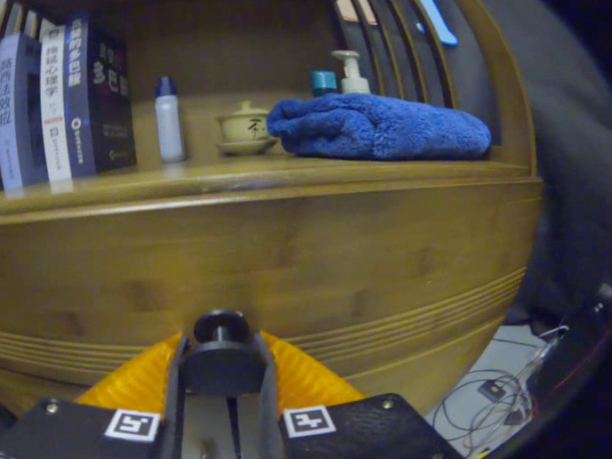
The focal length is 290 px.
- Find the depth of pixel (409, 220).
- 0.142 m
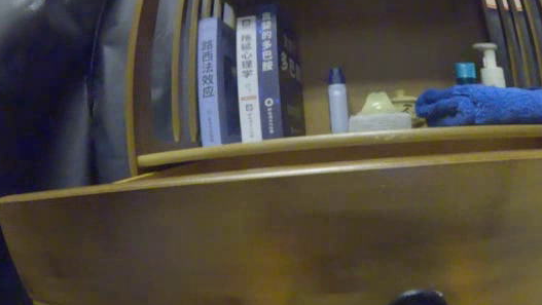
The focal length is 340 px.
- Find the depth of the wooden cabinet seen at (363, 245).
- 0.120 m
